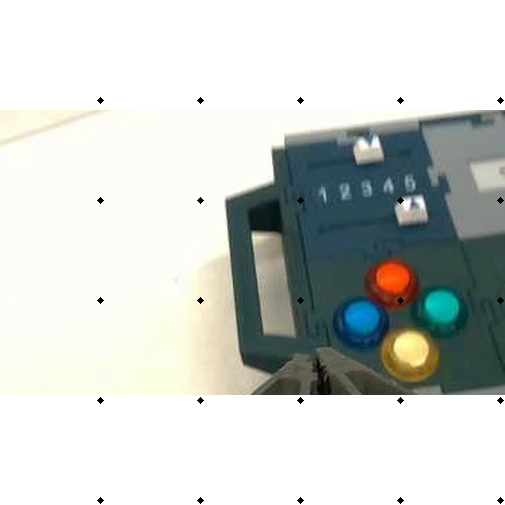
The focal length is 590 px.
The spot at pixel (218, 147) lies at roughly 0.55 m from the camera.
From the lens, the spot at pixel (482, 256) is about 0.36 m away.
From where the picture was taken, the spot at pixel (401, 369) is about 0.32 m away.
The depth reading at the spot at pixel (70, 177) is 0.55 m.
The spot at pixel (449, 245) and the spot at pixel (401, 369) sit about 0.09 m from each other.
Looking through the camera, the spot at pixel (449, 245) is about 0.37 m away.
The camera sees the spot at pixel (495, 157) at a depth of 0.41 m.
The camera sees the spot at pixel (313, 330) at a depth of 0.35 m.
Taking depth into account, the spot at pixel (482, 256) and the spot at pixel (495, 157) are 0.09 m apart.
